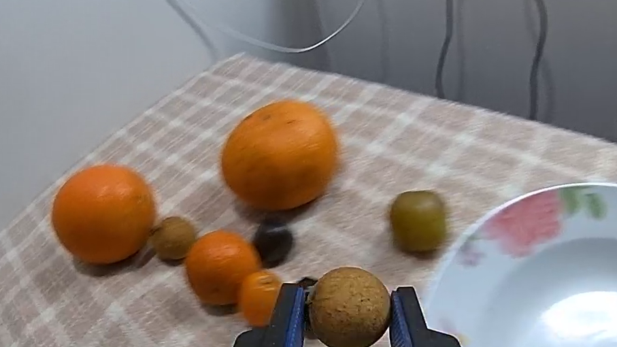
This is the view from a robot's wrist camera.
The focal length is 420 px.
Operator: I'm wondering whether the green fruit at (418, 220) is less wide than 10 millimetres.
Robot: no
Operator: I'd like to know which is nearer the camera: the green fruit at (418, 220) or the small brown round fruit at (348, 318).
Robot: the small brown round fruit
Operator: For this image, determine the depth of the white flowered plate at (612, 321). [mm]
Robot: 157 millimetres
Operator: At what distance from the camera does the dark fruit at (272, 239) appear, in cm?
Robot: 22.4 centimetres
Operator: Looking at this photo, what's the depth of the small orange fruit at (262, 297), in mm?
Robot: 187 millimetres
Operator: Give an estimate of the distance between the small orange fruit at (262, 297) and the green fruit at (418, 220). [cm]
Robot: 8.4 centimetres
